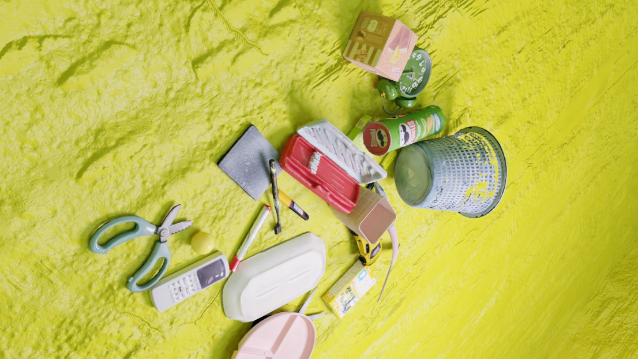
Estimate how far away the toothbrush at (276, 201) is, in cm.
101.7
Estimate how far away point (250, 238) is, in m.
1.022
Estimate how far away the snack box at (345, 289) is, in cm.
132.5
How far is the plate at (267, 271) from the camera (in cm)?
113.0
